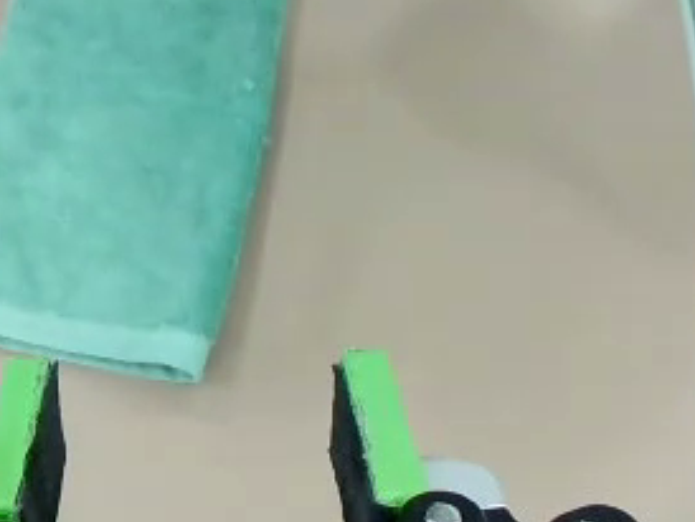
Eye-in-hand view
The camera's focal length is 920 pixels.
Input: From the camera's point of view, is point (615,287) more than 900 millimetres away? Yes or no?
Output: no
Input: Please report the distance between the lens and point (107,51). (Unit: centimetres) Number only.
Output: 52.0
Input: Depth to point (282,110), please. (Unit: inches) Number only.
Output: 20.4
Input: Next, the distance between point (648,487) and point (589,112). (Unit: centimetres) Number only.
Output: 21.6
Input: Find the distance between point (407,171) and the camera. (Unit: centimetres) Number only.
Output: 50.8
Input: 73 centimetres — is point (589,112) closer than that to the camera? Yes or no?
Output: yes
